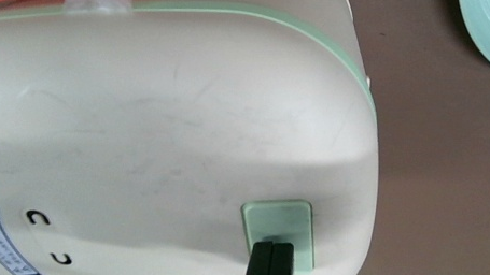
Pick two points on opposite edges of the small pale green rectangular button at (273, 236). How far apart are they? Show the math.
True size ≈ 2.5 cm
Edges: (246, 236), (312, 236)
Size in the image = 312 - 246 = 66 px
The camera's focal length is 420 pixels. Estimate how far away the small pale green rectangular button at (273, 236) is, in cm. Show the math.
Distance from the camera = focal length × true size / size in the image = 420 × 2.5 / 66 = 15.9 cm
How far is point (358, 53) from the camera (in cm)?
18.6
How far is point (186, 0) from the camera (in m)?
0.145
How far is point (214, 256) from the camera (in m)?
0.167
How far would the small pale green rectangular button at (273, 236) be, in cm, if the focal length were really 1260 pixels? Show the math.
Distance from the camera = focal length × true size / size in the image = 1260 × 2.5 / 66 = 47.7 cm
